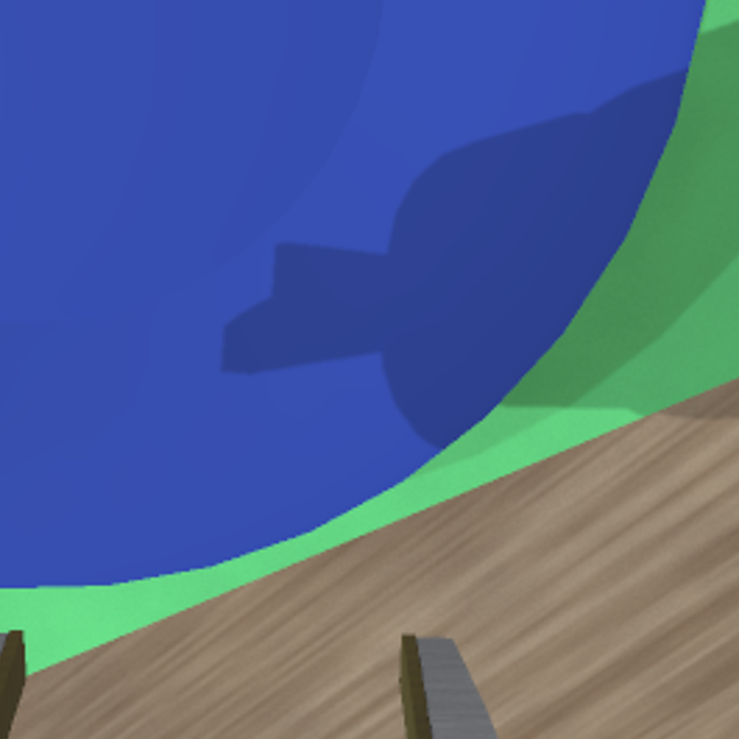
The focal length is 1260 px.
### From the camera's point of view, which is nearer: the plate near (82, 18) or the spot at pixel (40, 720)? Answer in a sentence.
Pretty sure it's the plate near (82, 18).

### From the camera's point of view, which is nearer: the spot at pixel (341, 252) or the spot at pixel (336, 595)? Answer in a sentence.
Pretty sure it's the spot at pixel (341, 252).

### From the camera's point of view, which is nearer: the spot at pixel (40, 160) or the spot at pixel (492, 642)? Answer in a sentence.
Pretty sure it's the spot at pixel (40, 160).

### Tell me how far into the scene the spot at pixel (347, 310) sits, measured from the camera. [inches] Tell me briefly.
Approximately 10.0 in.

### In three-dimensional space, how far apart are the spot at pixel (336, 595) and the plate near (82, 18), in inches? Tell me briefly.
Around 5.7 in.

